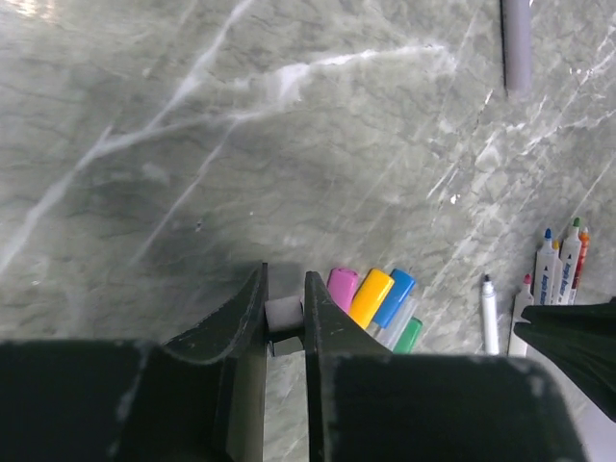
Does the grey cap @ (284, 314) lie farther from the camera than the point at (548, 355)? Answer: No.
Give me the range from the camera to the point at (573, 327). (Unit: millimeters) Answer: Close to 243 mm.
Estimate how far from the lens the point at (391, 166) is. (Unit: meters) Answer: Estimated at 0.174 m.
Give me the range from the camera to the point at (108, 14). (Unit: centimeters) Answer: The depth is 9.8 cm.
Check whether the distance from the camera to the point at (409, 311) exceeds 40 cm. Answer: No.
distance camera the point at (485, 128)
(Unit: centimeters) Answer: The camera is 20.4 cm from the point at (485, 128).
